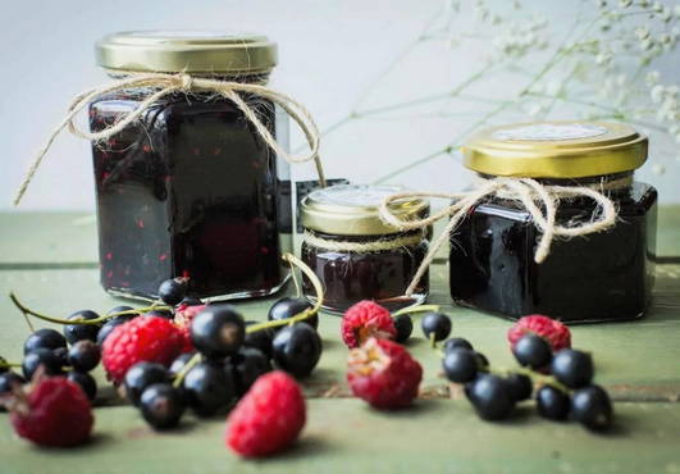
Between the spot at x=546, y=393 and the gold metal lid seen at x=556, y=150, which is nearer the lens? Answer: the spot at x=546, y=393
What depth would a depth sensor at the camera report for the small glass jar seen at x=190, y=171, in metres? Answer: approx. 0.511 m
Can you tell how far the twine bow seen at x=186, y=86 is from the camera, in metres? Answer: approx. 0.499 m
Between the raspberry seen at x=51, y=413 and the spot at x=256, y=231, which is at greater depth? Answer: the spot at x=256, y=231
What's the camera depth reading for the spot at x=103, y=131, in metres? Answer: approx. 0.509 m
